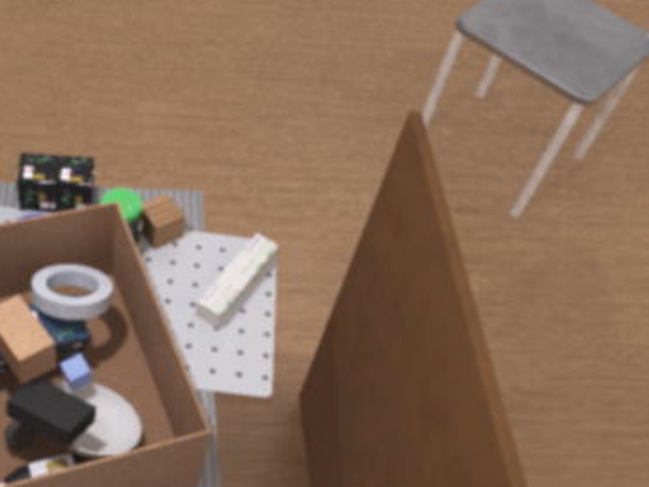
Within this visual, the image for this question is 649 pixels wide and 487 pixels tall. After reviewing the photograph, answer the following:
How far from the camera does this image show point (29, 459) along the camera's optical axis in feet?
3.780

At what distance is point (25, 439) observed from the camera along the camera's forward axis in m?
1.134

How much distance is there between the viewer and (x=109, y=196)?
1.345m

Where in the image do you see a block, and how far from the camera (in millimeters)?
[162, 221], 1415 millimeters

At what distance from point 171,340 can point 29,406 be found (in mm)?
204

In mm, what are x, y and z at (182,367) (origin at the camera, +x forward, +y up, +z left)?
(1112, -159, 183)

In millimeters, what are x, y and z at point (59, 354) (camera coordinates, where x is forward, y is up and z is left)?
(1249, -163, 390)

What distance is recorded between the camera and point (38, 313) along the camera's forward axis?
1.193 m

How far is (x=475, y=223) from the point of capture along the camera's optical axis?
2.707m

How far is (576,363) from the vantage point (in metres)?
2.439

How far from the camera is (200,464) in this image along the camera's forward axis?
3.685ft

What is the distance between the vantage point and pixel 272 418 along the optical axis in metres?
2.117
